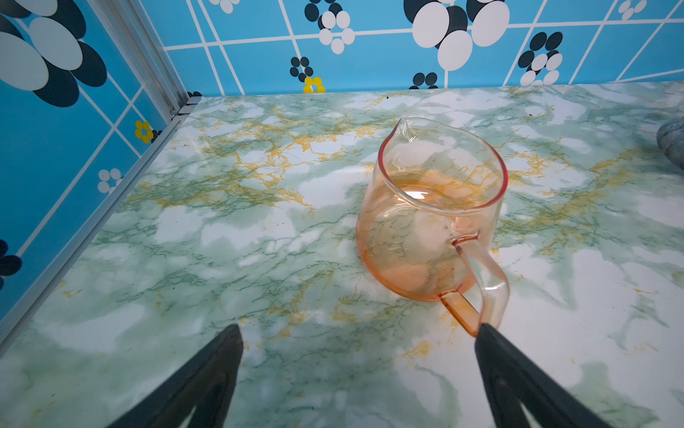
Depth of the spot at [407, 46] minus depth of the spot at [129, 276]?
Approximately 19.3 cm.
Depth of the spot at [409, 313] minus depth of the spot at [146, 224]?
Approximately -5.4 cm.
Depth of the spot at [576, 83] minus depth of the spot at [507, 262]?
Approximately 23.7 cm.
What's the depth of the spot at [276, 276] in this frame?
It's about 19.2 cm away.
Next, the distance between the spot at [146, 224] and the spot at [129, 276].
Estimated: 5.0 cm.
